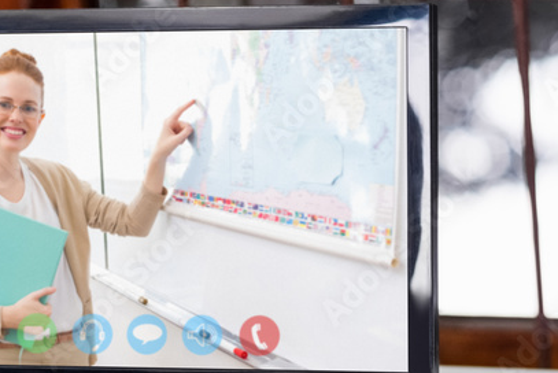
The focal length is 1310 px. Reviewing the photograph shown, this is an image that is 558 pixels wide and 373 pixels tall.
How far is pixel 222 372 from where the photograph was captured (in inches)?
48.3

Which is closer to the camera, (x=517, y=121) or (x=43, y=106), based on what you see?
(x=43, y=106)

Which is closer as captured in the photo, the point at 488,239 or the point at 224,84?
the point at 224,84

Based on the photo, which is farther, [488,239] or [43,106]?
[488,239]

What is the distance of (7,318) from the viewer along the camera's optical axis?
4.09ft

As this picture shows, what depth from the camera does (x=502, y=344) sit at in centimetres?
169

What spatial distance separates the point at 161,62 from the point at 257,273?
0.22m

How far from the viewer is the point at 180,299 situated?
1230 millimetres

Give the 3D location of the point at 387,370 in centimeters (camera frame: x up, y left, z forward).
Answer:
(-17, -10, 120)

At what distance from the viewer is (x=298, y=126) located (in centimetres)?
120

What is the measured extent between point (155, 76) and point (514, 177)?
0.60 m

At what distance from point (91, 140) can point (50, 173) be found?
5cm

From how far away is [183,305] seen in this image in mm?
1231

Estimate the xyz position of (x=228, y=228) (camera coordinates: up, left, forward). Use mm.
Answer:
(-39, 47, 1219)

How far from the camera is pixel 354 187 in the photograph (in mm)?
1197

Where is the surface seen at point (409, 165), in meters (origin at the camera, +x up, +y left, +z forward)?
(0.02, -0.12, 1.19)

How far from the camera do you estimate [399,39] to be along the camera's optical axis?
3.91 ft

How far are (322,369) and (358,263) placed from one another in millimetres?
104

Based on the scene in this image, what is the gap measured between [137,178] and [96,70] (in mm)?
109

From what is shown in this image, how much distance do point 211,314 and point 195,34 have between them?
10.3 inches

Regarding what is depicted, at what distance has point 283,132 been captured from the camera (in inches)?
47.4
